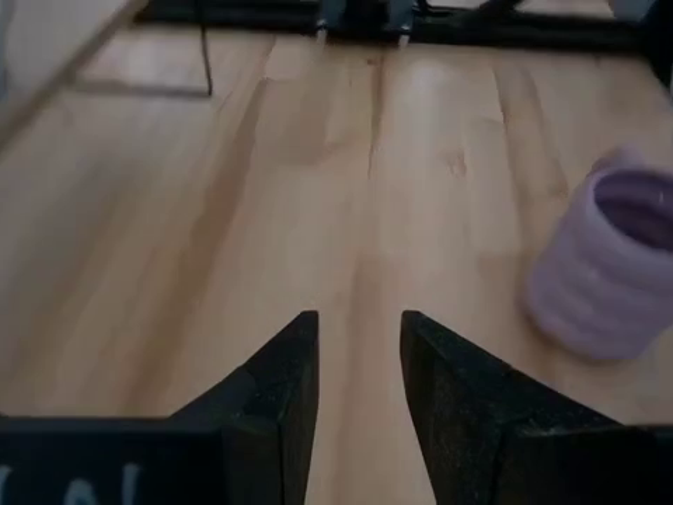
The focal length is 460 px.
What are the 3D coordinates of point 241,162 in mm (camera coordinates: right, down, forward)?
(-91, -87, 435)

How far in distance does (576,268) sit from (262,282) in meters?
0.211

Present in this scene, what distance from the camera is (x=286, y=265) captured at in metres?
0.354

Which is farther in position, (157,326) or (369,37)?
(369,37)

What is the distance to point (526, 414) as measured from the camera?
0.061 m

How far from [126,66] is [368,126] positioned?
0.313 meters

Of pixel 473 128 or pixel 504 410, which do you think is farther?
pixel 473 128

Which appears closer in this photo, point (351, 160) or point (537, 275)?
point (537, 275)

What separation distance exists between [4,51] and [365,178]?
279 millimetres

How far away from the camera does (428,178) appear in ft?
1.396

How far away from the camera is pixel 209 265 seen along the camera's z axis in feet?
1.153

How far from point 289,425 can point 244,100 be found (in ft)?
1.611

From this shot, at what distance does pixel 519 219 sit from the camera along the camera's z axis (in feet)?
1.295

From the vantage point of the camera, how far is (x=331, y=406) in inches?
11.14

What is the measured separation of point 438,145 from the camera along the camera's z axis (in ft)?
1.508

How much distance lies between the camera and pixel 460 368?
7.5 cm

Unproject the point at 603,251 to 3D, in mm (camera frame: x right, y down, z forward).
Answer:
(145, 0, 249)

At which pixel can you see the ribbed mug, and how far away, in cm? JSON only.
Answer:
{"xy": [638, 260], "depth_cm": 23.8}
